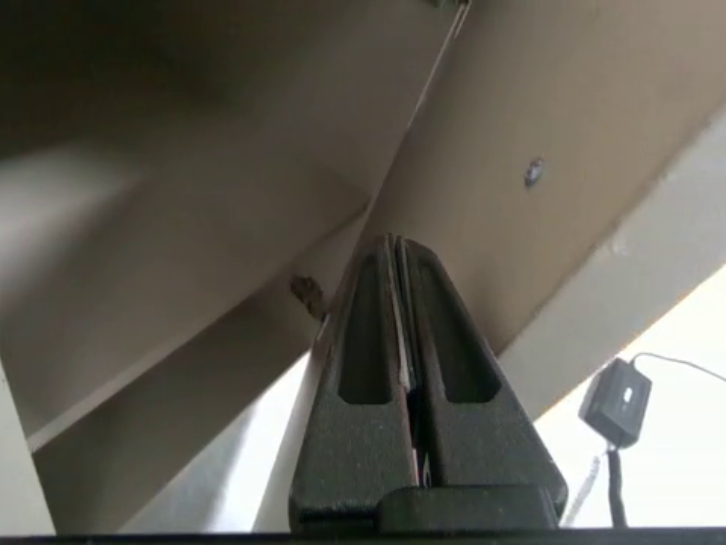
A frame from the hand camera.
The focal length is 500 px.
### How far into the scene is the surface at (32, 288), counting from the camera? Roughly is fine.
The surface at (32, 288) sits 0.30 m from the camera.

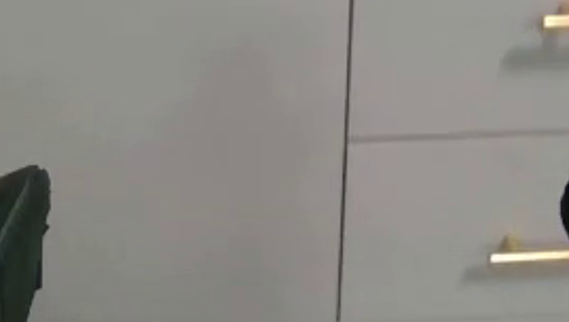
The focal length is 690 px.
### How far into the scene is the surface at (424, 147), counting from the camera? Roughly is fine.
The surface at (424, 147) sits 0.57 m from the camera.

